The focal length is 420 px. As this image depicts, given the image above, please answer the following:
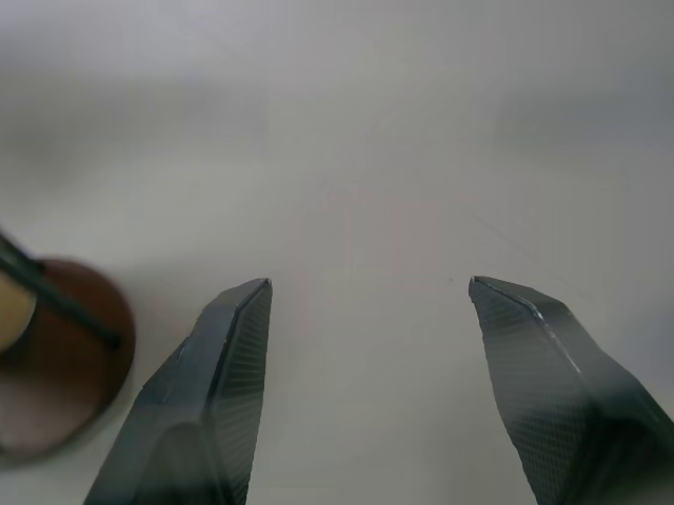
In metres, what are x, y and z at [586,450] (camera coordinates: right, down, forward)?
(0.037, 0.029, 0.060)

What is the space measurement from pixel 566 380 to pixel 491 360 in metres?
0.025

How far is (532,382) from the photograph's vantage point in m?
0.072

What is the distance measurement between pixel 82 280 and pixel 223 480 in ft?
0.665

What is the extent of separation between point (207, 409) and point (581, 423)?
2.13 inches

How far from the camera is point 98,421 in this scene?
199 millimetres

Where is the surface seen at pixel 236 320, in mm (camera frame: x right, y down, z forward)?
(-16, 12, 72)

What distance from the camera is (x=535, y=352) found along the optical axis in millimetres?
71

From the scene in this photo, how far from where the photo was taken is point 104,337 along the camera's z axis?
0.209 metres

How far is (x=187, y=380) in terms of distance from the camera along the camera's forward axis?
6.2cm

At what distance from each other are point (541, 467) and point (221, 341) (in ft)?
0.187

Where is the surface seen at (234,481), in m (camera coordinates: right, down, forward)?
(-0.016, 0.036, 0.066)

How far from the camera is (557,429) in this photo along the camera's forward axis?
65 mm

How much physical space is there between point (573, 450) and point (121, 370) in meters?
0.205

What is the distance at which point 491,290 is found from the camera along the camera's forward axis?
0.089 meters

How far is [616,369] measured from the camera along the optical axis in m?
0.062

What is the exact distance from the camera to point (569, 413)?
6.3cm
